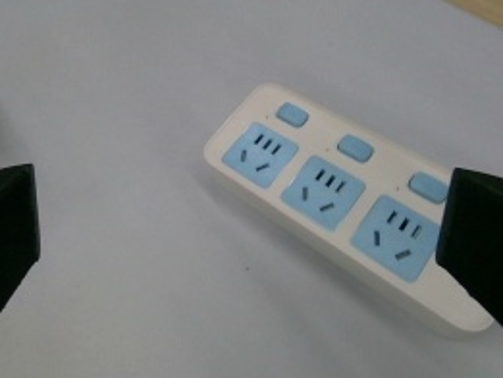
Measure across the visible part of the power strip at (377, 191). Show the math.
Real size ≈ 7.2 cm
Opposite edges: (332, 258), (406, 150)
Size in the image = √((406 − 332)² + (258 − 150)²) = 131 px
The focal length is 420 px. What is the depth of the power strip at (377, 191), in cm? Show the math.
Distance = focal length × real size / size in the image = 420 × 7.2 / 131 = 23.1 cm
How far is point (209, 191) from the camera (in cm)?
27.3
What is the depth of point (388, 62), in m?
0.29
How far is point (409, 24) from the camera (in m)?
0.31
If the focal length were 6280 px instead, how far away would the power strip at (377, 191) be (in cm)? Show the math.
Distance = focal length × real size / size in the image = 6280 × 7.2 / 131 = 345.2 cm
